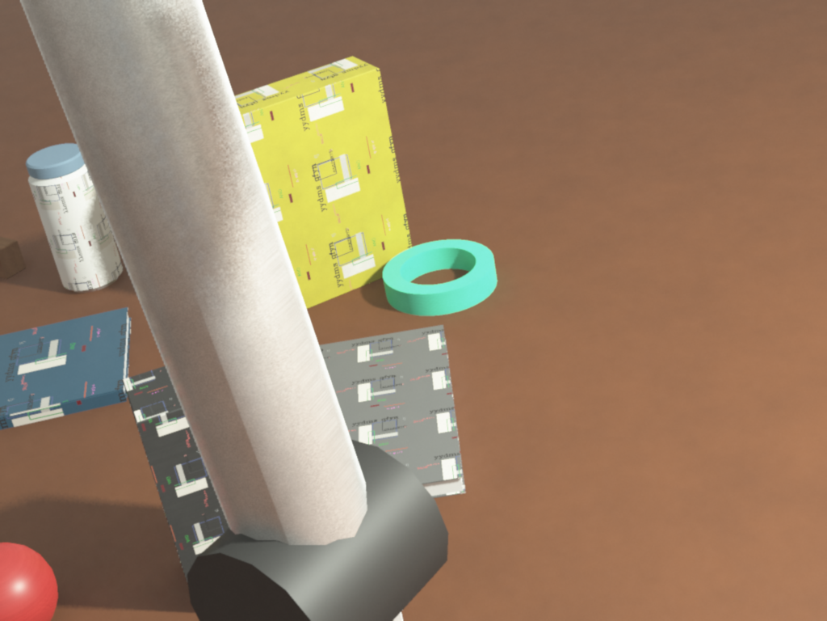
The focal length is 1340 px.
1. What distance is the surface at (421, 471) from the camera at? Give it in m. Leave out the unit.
1.04
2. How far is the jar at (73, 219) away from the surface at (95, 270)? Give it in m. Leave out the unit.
0.06
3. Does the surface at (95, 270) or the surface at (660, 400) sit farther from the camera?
surface at (95, 270)
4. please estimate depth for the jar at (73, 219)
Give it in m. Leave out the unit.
1.40
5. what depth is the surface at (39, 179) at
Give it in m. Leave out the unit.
1.39
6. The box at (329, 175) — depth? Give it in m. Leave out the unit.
1.29
